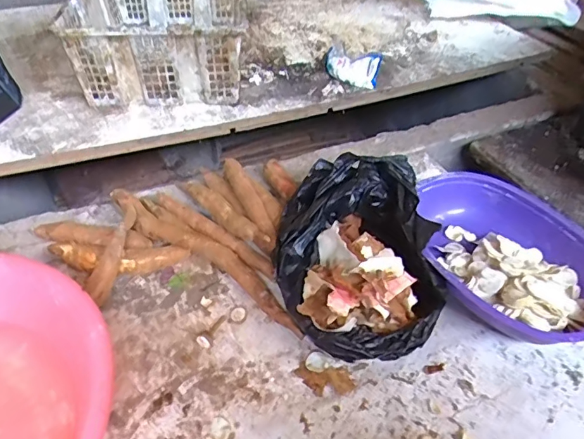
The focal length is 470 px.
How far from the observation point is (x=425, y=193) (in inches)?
29.01

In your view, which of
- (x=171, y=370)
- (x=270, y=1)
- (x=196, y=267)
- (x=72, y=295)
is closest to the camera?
(x=72, y=295)

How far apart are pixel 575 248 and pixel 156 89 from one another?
76.0 centimetres

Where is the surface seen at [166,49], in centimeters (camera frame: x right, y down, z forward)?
(-22.6, -30.7, 85.4)

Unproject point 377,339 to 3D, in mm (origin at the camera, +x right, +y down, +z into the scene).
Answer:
(99, 140, 551)

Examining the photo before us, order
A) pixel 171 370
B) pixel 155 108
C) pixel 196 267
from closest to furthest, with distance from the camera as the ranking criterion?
pixel 171 370, pixel 196 267, pixel 155 108

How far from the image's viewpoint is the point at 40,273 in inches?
20.95

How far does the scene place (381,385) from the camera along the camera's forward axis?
21.88 inches

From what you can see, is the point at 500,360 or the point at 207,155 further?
the point at 207,155

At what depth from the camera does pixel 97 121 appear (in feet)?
2.930

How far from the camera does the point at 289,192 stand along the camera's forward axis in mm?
766

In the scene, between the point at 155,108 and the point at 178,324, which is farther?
the point at 155,108

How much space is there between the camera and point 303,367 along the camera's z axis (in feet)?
1.876

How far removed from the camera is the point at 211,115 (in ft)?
3.038

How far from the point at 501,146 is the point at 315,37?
558mm

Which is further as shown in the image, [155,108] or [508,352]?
[155,108]

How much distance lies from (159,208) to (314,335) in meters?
0.338

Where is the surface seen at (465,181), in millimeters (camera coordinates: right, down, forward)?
(265, -58, 723)

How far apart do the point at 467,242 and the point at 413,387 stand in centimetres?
25.9

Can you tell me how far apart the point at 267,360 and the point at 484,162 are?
0.555 meters

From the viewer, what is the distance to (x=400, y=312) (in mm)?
584

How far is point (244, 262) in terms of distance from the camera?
0.682m

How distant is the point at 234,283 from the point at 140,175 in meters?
1.038
